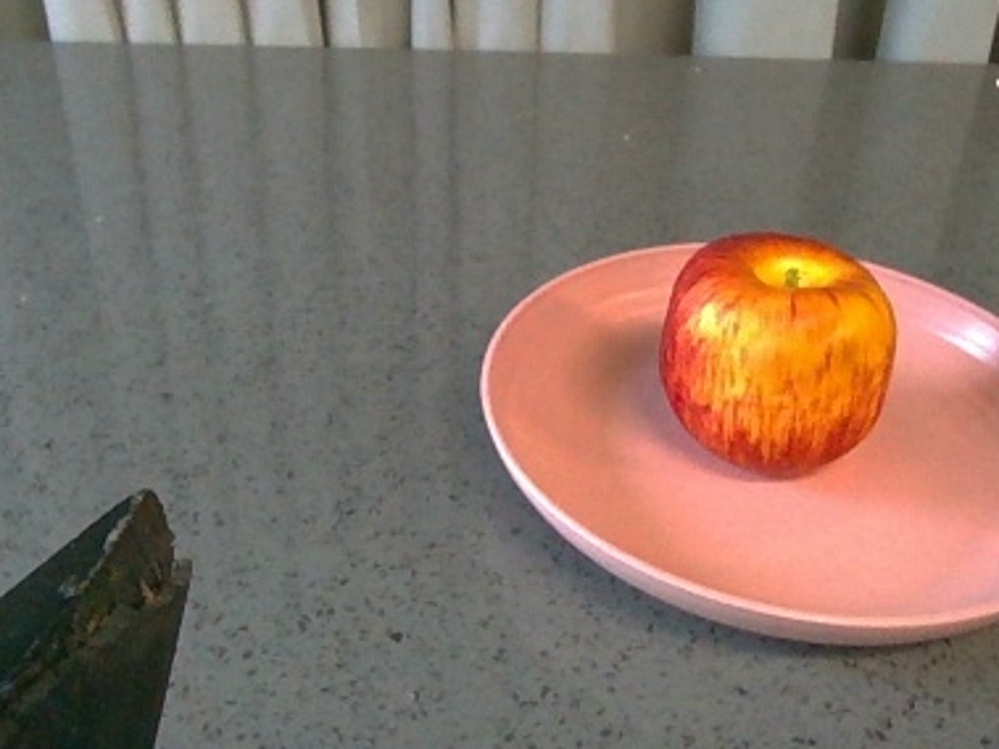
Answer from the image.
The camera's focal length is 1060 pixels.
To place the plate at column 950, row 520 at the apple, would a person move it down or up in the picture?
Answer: up
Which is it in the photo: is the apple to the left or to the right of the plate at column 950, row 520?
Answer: left
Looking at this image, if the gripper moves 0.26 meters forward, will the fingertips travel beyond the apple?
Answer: yes
